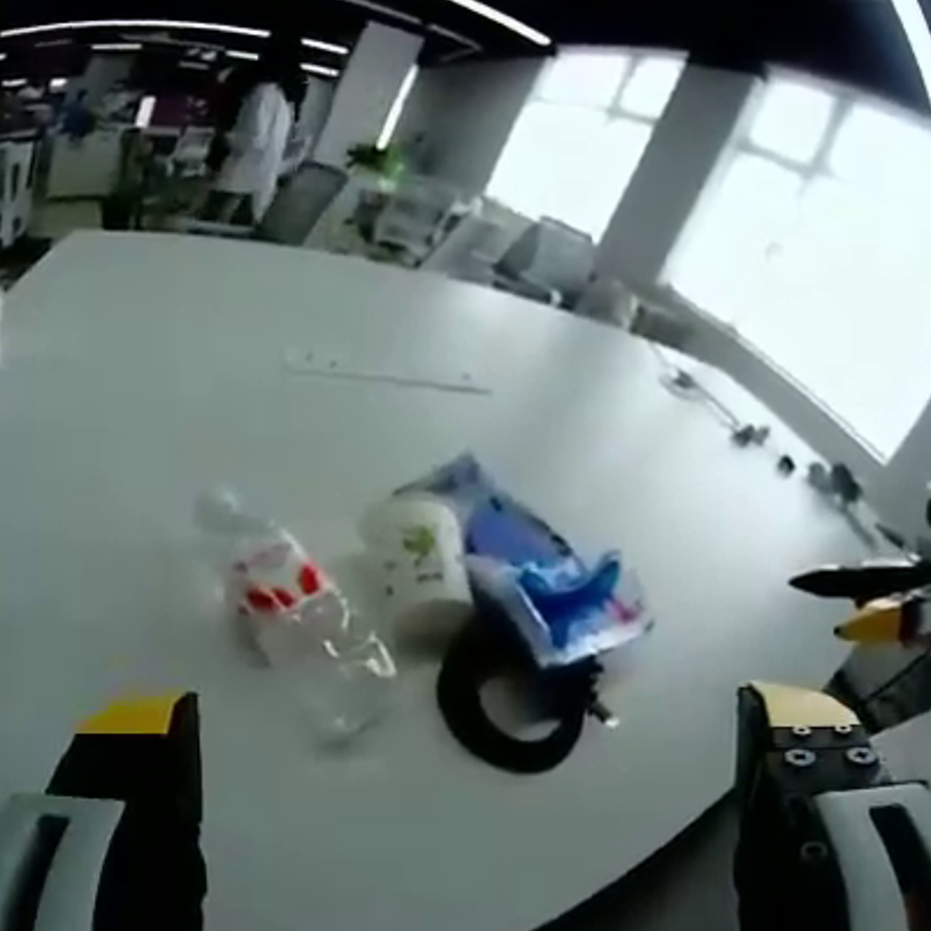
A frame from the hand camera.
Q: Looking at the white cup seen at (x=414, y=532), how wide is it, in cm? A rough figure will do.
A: 5cm
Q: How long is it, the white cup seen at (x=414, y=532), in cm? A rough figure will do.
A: 10cm
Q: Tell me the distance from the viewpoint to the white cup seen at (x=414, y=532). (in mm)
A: 323mm
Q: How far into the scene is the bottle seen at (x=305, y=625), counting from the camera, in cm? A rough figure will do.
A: 25cm
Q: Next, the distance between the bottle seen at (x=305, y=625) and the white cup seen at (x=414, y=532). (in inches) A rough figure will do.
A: 4in
